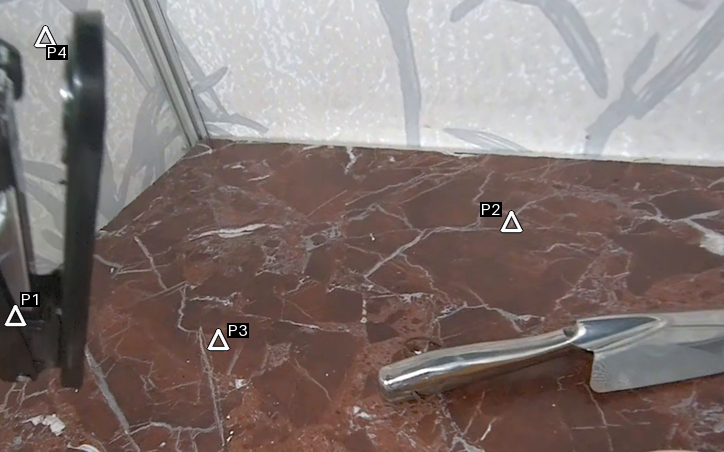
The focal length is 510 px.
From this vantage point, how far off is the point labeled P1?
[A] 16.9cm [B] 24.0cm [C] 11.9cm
A
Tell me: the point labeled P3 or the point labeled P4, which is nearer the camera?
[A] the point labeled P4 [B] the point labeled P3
B
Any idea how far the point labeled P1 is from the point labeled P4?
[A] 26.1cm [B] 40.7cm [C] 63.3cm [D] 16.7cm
C
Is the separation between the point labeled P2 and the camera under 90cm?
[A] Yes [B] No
A
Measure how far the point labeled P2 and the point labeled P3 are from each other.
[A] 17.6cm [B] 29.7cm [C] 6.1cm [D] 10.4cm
B
